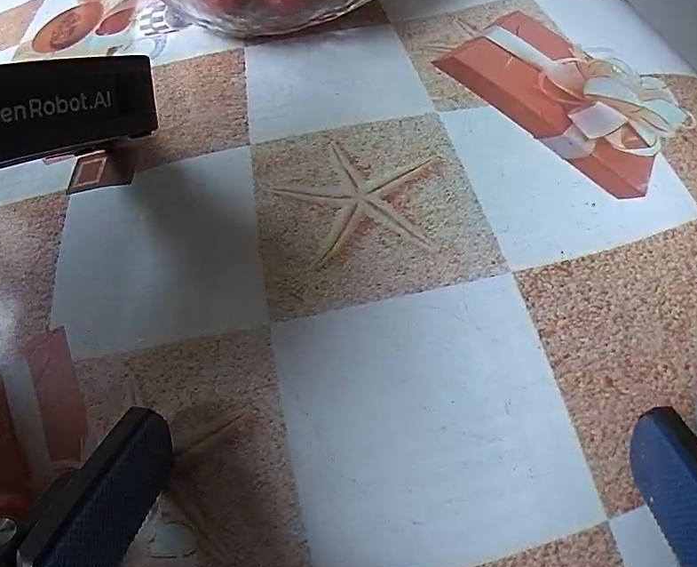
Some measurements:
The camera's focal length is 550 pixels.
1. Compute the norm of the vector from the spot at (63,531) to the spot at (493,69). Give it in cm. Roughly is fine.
19
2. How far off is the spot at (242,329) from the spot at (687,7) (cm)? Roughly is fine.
178
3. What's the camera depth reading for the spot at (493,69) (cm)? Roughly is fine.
18
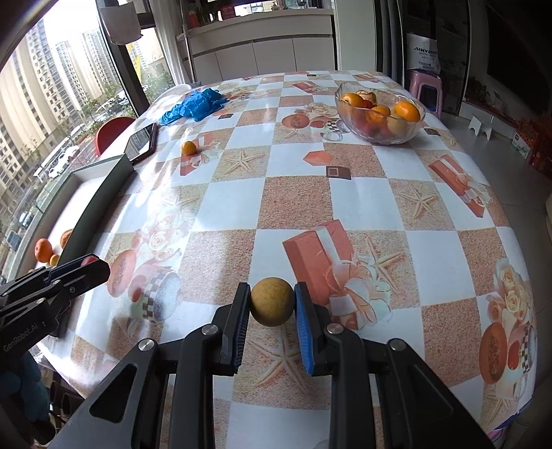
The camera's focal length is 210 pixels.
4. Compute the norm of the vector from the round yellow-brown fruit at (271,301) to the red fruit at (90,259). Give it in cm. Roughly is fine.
15
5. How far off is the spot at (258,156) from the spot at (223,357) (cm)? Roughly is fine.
22
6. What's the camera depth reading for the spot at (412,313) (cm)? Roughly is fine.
12
